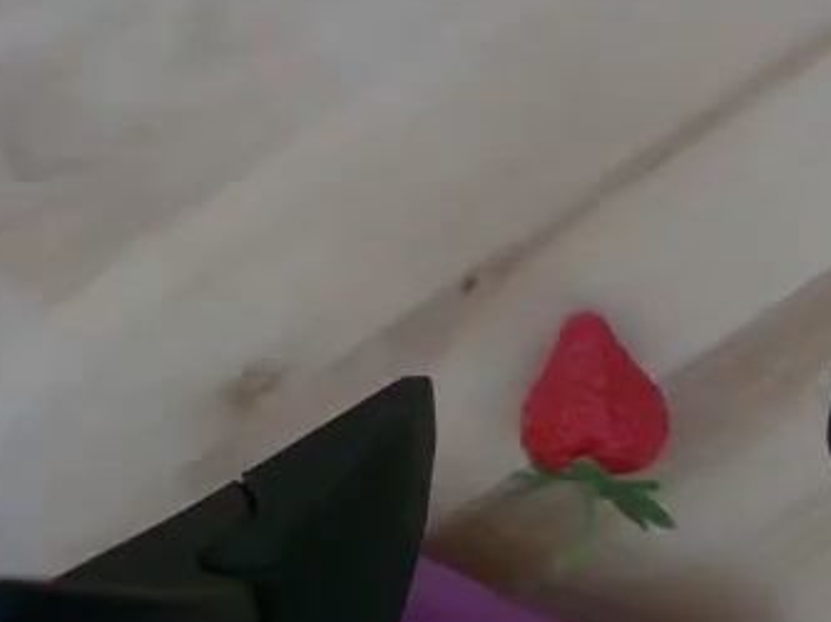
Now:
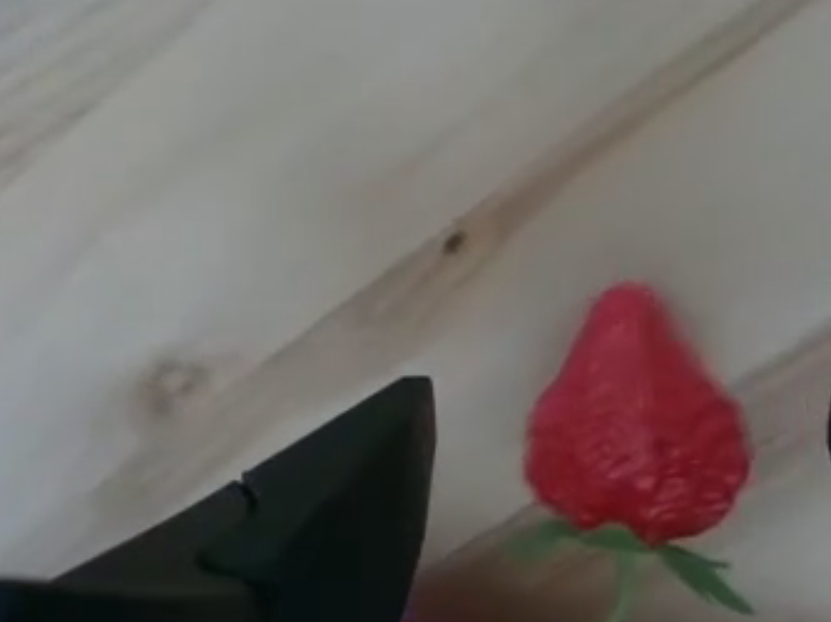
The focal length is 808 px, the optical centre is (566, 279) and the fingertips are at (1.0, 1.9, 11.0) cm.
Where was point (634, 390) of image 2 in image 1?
[593, 380]
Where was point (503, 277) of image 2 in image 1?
[501, 307]
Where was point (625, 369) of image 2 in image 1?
[587, 366]
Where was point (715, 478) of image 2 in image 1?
[648, 435]
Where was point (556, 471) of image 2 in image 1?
[542, 433]
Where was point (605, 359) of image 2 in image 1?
[573, 360]
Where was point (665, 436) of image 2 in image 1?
[615, 409]
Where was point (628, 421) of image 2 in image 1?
[589, 400]
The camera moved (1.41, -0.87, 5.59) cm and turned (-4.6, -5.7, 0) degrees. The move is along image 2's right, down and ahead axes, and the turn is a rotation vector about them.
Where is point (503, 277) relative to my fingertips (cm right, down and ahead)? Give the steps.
In image 1: (501, 307)
Lens distortion: small
Corrected for the turn = (501, 307) rotated by (4.6, 5.7, 0) degrees = (582, 242)
Disparity in x = 582 - 503 = 79 px
Pixels from centre = 582 - 566 = 16 px
Depth = (focal length * move right - pixels from centre * move ahead) / disparity = (808 * 1.41 - 16 * 5.59) / 79 = (1139.28 - 89.44) / 79 = 1049.84 / 79 = 13.3 cm
Right of the camera = (x - centre x) * depth / focal length = (503 - 566) * 13.3 / 808 = -1.0 cm
Down from the camera = (y - centre y) * depth / focal length = (277 - 279) * 13.3 / 808 = 0.0 cm
From the fingertips = (right, down, depth) - fingertips = (-1.0, 0.0, 13.3) - (1.0, 1.9, 11.0) = (-2.0, -1.9, 2.3) cm
Would the fingertips close on that exact spot? no
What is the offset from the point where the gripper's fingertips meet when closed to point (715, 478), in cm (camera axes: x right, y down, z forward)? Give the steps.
In image 1: (648, 435)
Lens distortion: small
Corrected for the turn = (648, 435) rotated by (4.6, 5.7, 0) degrees = (729, 370)
Disparity in y = 370 - 478 = -108 px
Pixels from centre = 370 - 279 = 91 px
Depth = (focal length * move down - pixels from centre * move ahead) / disparity = (808 * (-0.87) - 91 * 5.59) / (-108) = (-702.96 - 508.69) / (-108) = -1211.65 / (-108) = 11.2 cm
Right of the camera = (x - centre x) * depth / focal length = (715 - 566) * 11.2 / 808 = 2.1 cm
Down from the camera = (y - centre y) * depth / focal length = (478 - 279) * 11.2 / 808 = 2.8 cm
From the fingertips = (right, down, depth) - fingertips = (2.1, 2.8, 11.2) - (1.0, 1.9, 11.0) = (1.1, 0.9, 0.2) cm
Would the fingertips close on that exact spot? yes
